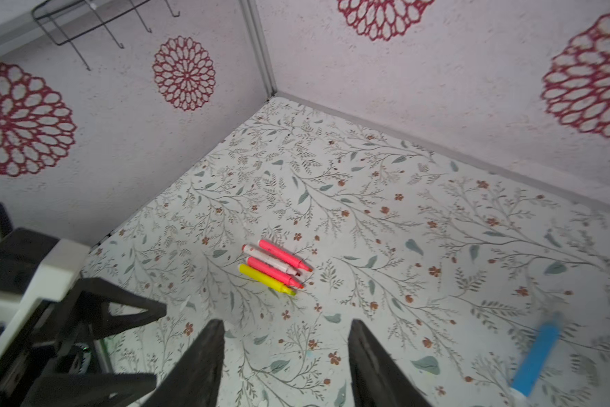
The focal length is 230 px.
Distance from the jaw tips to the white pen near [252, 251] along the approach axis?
29.8 centimetres or so.
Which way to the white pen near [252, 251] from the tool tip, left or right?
Left, I think.
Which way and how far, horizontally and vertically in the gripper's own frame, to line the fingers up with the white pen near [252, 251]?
It's 6.1 centimetres to the left and 19.7 centimetres down.
